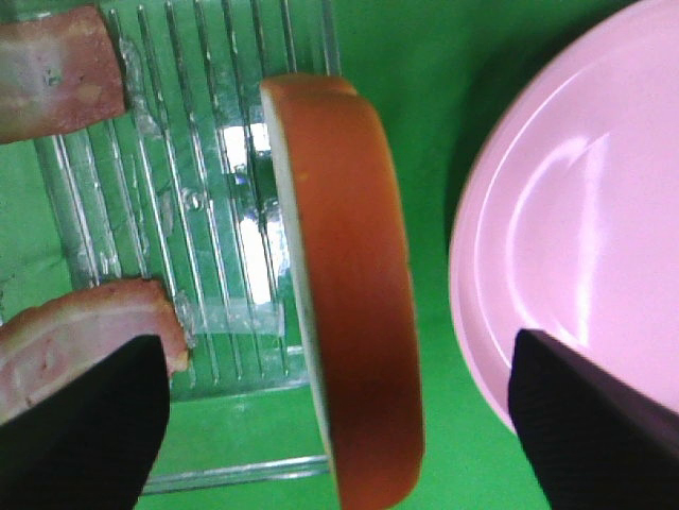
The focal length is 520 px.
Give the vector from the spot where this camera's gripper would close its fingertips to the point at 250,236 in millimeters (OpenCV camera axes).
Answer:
(-38, -30, 107)

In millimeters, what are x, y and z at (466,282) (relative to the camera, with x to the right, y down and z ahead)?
(52, 20, 213)

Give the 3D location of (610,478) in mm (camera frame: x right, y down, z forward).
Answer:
(43, 39, 83)

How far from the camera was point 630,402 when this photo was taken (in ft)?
0.28

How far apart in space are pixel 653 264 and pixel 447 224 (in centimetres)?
8.9

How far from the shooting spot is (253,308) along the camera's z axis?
23.6cm

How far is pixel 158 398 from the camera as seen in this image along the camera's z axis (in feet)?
0.37

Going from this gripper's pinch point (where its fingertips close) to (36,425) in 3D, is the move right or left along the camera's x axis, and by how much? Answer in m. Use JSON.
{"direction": "left", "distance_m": 0.046}

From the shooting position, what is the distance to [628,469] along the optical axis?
0.255 ft

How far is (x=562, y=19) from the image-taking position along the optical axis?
0.21 m

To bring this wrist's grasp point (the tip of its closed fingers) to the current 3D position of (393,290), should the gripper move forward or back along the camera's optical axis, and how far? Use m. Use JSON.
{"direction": "back", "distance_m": 0.027}

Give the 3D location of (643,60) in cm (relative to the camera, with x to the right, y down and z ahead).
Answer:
(11.6, -6.5, 20.1)

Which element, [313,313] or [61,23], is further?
[61,23]

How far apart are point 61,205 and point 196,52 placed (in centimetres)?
8.7

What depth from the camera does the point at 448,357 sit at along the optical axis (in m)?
0.24

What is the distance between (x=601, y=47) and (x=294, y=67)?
11.3 cm

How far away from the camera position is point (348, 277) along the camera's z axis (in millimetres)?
92

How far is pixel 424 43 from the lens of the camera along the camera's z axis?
0.682 feet

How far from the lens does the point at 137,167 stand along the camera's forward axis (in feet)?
0.72

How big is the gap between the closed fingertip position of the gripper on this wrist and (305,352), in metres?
0.12

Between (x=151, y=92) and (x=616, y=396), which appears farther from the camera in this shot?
(x=151, y=92)

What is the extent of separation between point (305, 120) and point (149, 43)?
0.463 ft

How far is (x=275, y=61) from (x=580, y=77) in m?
0.12

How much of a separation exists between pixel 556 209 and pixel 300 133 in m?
0.16

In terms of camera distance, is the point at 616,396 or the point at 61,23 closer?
the point at 616,396
